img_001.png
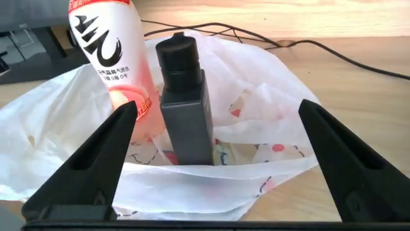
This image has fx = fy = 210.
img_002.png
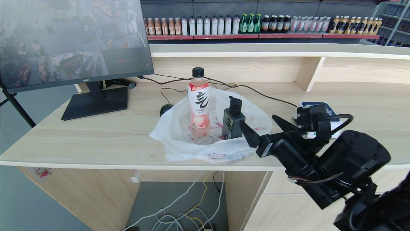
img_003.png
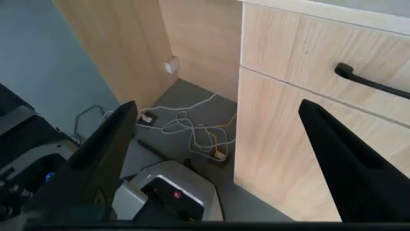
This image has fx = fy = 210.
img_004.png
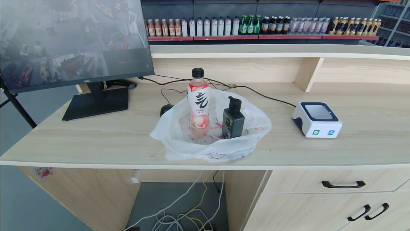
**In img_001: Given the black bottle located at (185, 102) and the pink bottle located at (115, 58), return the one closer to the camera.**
The black bottle is in front.

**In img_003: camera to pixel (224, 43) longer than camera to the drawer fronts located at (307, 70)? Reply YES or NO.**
YES

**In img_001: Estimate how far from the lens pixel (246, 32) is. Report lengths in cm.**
Its depth is about 51.8 cm.

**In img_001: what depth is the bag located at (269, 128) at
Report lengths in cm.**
Depth: 22.5 cm.

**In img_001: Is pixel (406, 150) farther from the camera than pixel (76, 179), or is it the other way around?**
Pixel (406, 150).

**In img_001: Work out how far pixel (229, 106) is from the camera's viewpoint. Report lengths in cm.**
About 26.6 cm.

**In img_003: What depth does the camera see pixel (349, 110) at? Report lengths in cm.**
Somewhere near 35.8 cm.

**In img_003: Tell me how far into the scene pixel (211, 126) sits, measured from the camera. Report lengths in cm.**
Estimated at 132.3 cm.

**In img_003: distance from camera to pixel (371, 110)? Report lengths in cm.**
Depth: 33.6 cm.

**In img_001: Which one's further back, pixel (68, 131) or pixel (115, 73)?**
Pixel (68, 131) is the more distant one.

